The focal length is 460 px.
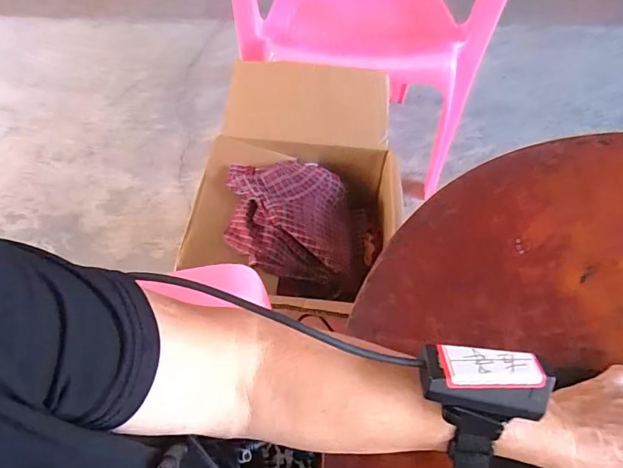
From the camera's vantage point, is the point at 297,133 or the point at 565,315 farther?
the point at 297,133

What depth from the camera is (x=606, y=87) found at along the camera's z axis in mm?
1442

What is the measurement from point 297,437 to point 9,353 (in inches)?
6.97

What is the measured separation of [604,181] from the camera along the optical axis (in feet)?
1.776

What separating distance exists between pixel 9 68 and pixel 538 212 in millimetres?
1539

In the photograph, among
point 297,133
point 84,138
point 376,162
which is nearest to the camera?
point 376,162

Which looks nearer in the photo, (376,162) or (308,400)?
(308,400)

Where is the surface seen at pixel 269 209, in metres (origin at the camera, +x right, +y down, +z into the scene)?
(-0.068, -0.041, 0.739)

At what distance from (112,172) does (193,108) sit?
0.294m

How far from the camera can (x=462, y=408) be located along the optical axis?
0.278 m

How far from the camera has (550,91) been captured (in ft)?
4.633

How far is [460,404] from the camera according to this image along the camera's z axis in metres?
0.277

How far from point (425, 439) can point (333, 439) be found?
2.30 inches

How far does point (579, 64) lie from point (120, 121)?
1417 millimetres

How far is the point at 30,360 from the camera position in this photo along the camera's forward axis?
192 mm

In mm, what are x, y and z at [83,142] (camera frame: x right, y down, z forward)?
(-618, -247, 1208)

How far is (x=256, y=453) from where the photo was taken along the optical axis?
41.8 cm

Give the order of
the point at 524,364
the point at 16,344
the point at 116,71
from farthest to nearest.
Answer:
1. the point at 116,71
2. the point at 524,364
3. the point at 16,344

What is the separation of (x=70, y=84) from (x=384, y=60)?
993 mm

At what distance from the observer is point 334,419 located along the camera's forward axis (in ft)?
0.935

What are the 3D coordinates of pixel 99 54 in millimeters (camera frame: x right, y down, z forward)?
(-661, -559, 1378)

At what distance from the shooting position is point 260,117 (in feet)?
3.101

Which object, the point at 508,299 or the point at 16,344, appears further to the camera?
the point at 508,299
